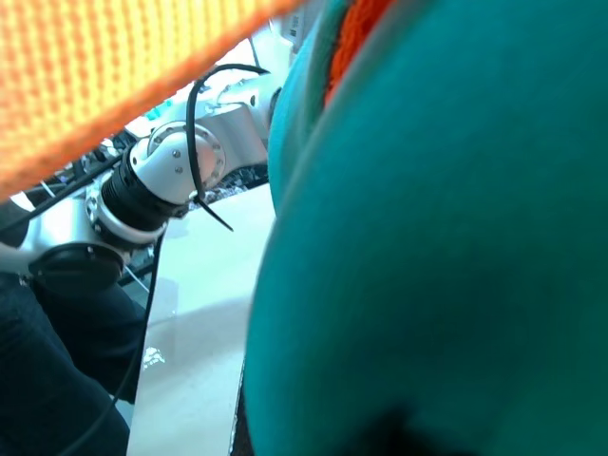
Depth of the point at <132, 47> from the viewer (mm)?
72 mm
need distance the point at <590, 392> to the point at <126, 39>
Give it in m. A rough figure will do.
0.10 m
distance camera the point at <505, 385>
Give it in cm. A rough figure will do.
6 cm
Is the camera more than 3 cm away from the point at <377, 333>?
yes
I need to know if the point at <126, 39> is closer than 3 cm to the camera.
no
